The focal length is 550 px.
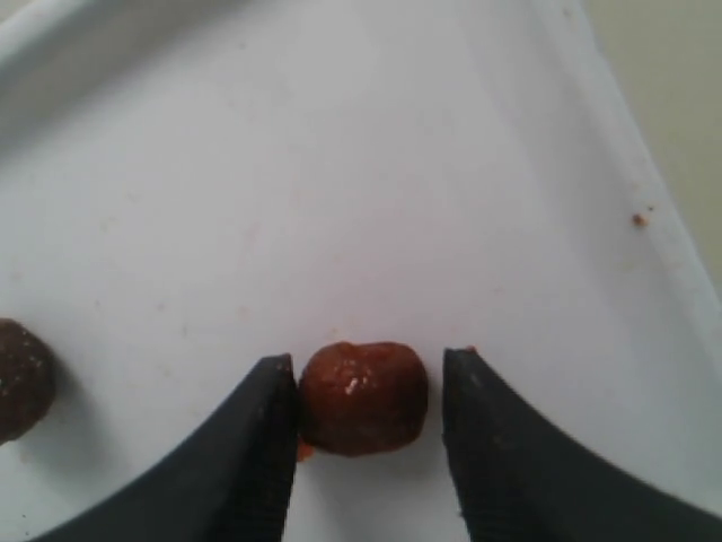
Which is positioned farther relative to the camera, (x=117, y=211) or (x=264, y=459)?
(x=117, y=211)

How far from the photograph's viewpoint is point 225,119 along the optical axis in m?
0.119

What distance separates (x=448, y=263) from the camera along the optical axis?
0.123m

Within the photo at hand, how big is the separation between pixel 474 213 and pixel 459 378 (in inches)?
1.45

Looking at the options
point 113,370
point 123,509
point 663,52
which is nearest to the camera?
point 123,509

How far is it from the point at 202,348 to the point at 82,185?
0.045 metres

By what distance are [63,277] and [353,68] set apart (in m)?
0.081

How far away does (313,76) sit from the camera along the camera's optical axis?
0.116 metres

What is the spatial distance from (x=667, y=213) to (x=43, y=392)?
0.138 meters

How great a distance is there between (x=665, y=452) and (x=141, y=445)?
12.4 cm

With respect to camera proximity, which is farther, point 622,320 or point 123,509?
point 622,320

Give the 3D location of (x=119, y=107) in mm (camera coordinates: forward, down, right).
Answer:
(120, -29, -51)

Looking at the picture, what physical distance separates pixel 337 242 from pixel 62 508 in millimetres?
99

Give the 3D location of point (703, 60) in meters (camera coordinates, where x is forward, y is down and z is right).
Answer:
(0.111, -0.037, 0.068)

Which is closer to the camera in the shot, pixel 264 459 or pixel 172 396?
pixel 264 459

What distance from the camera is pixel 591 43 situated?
108mm

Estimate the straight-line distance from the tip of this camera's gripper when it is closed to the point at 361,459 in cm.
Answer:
2.4

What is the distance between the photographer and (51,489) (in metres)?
0.141

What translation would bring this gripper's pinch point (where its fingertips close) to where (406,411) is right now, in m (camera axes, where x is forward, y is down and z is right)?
(-0.007, 0.002, 0.008)

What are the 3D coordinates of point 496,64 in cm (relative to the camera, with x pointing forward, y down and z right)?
(11.3, -3.7, 2.8)

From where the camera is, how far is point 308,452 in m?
0.121

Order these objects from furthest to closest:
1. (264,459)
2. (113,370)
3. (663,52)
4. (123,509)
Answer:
(113,370), (663,52), (264,459), (123,509)

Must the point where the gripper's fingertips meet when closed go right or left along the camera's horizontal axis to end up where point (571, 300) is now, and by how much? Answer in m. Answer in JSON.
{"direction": "right", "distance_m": 0.045}

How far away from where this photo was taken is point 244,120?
11.9cm

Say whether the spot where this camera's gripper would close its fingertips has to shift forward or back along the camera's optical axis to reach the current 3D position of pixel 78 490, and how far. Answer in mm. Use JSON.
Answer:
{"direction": "forward", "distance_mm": 21}

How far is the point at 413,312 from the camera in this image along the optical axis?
12.5 cm

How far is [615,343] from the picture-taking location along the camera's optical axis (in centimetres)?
12.4
